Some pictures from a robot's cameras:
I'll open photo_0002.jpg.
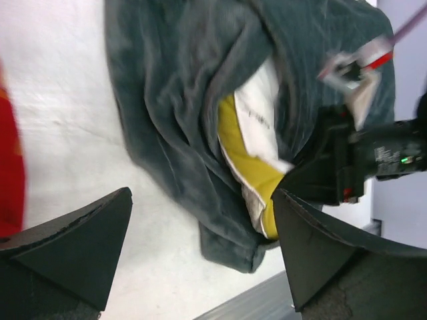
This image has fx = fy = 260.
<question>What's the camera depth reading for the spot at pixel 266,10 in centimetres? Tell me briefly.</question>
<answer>I'd estimate 29.0 centimeters.</answer>
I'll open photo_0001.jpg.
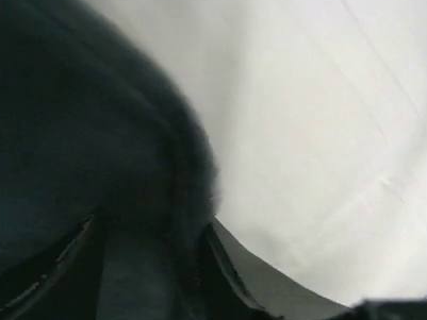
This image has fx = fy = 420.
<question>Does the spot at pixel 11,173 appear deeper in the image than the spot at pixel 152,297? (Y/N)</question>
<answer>N.</answer>
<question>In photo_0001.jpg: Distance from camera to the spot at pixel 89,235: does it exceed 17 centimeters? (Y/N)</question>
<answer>N.</answer>
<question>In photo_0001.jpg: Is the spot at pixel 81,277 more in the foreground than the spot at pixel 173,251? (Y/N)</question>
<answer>Y.</answer>
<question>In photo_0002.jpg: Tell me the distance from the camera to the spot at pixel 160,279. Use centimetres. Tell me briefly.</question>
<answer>The camera is 32.9 centimeters from the spot at pixel 160,279.</answer>
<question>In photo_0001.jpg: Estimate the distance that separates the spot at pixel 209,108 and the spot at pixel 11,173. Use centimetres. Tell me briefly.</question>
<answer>It's about 8.3 centimeters.</answer>
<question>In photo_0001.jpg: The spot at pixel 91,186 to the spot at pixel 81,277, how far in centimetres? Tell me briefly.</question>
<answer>Close to 6.1 centimeters.</answer>
